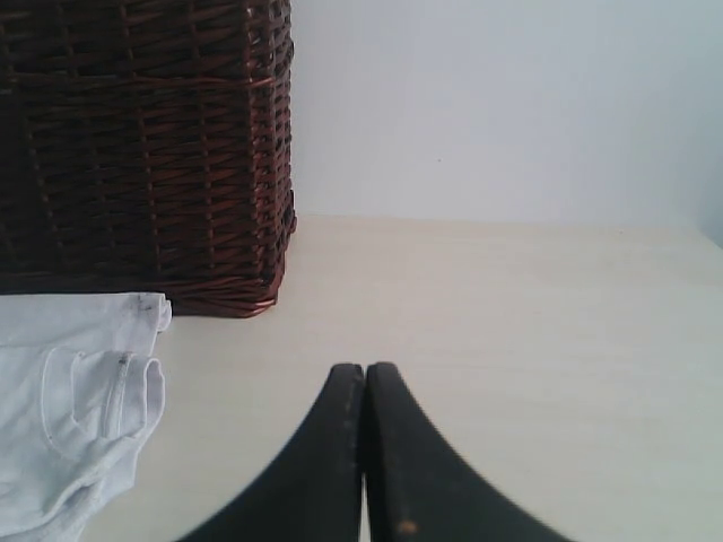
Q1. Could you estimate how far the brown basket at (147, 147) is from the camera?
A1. 16.8 in

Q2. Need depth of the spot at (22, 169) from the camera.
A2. 16.9 in

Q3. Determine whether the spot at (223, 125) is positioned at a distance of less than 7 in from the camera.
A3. No

